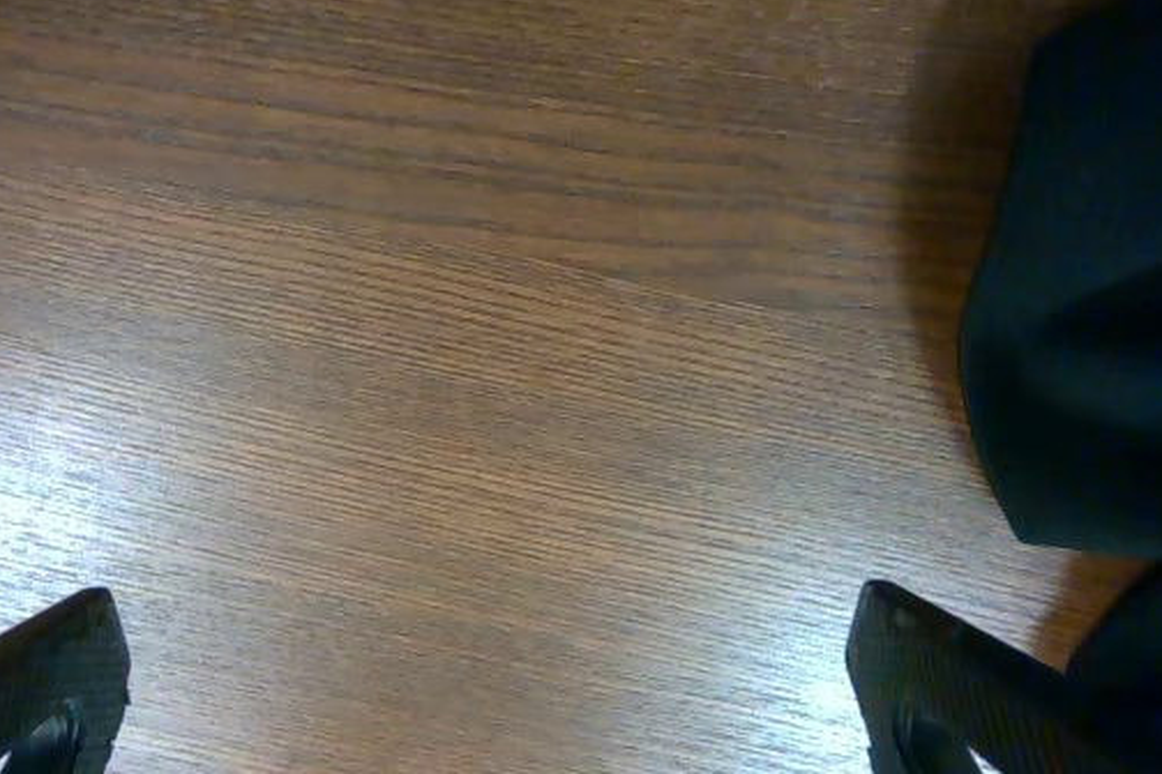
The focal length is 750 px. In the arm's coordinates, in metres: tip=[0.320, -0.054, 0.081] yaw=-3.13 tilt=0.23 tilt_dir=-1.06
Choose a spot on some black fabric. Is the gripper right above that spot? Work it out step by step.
Black fabric: at (1098, 305)
Spot straight below the gripper: (530, 404)
Gap right in the picture: about 0.119 m
Gap up in the picture: about 0.030 m
Picture right, in the arm's axes = (cos(yaw), sin(yaw)) = (cos(-3.13), sin(-3.13)) = (-1.000, -0.012)
Picture up, in the arm's axes = (-sin(yaw), cos(yaw)) = (0.012, -1.000)
Move = gap right * picture right + gap up * picture up = 0.119 * (-1.000, -0.012) + 0.030 * (0.012, -1.000) = (-0.119, -0.031) m
New position = tip + move = (0.320, -0.054) + (-0.119, -0.031) = (0.201, -0.085) m
Distance to move = sqrt((-0.119)^2 + (-0.031)^2) = 0.123 m
Lined up (within 0.02 m)? 0.123 >= 0.02, so no
